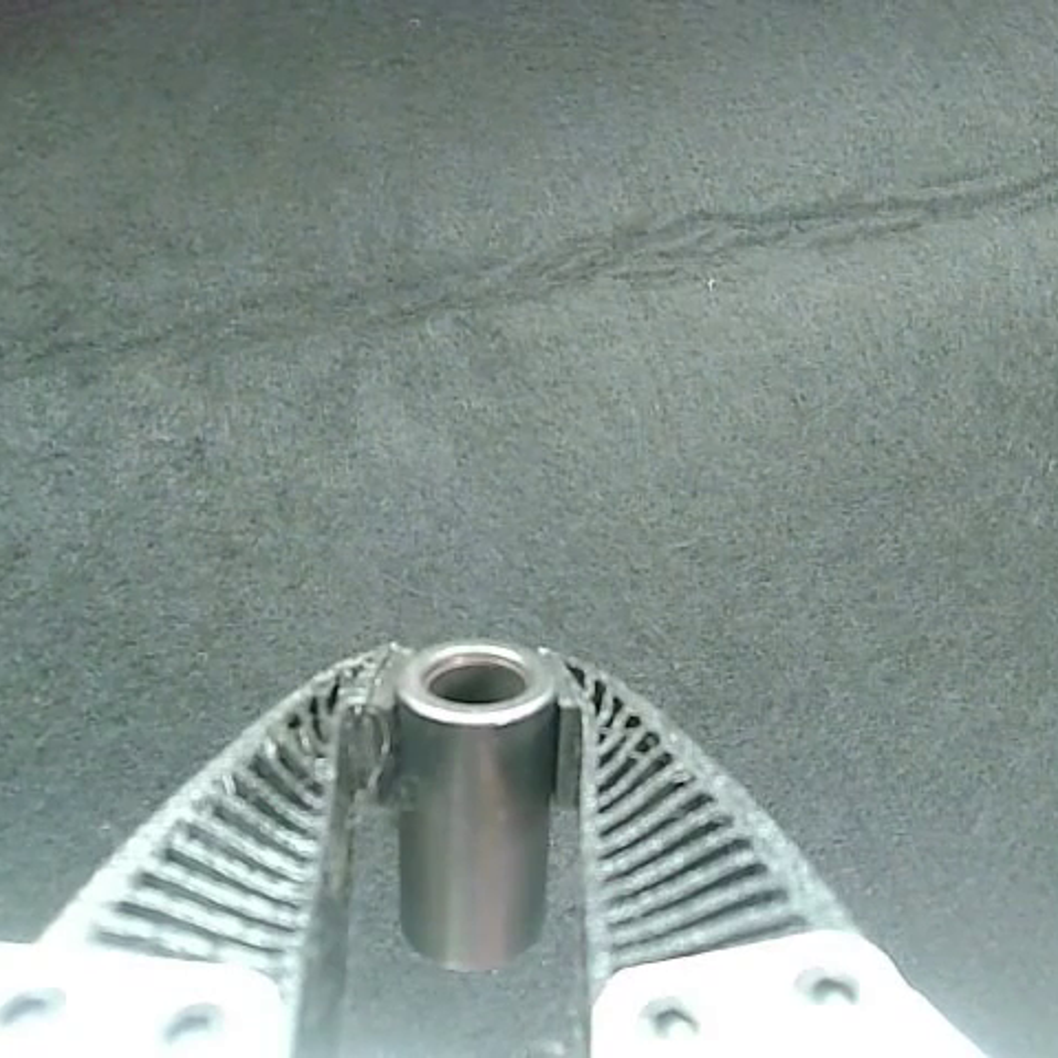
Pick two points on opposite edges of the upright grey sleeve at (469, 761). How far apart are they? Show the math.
Real span: about 4.3 cm
Opposite edges: (452, 968), (479, 641)
Span in the image = sqrt((479 - 452)^2 + (968 - 641)^2) = 328 px
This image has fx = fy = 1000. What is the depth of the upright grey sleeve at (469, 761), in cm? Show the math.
Depth = focal length * real span / span in the image = 1000 * 4.3 / 328 = 13.1 cm
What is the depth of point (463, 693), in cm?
12.7
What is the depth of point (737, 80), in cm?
29.5
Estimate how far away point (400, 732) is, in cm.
11.9
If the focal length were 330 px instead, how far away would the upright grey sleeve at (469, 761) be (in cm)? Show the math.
Depth = focal length * real span / span in the image = 330 * 4.3 / 328 = 4.3 cm
